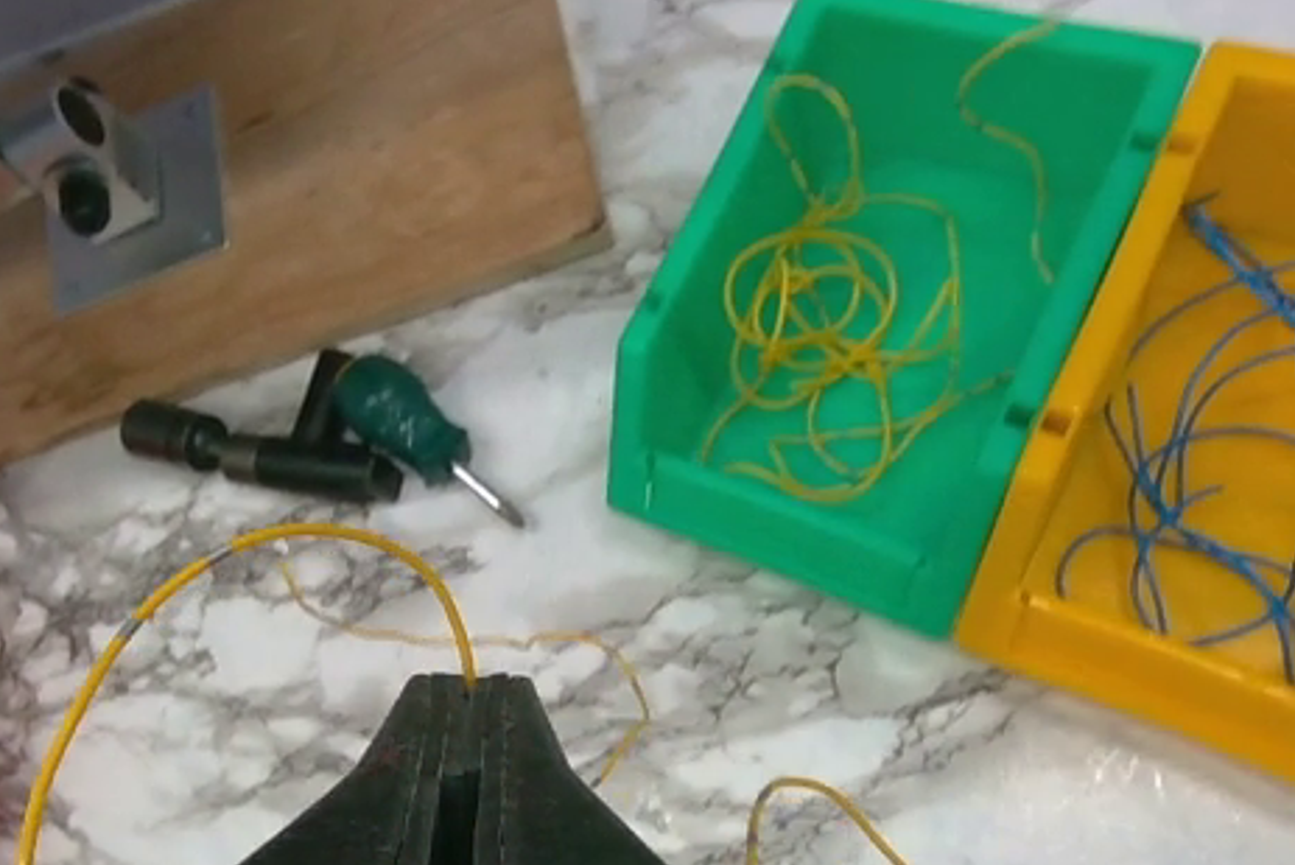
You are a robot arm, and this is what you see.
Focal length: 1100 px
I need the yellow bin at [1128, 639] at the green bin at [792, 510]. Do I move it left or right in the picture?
left
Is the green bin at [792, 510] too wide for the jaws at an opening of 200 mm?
no
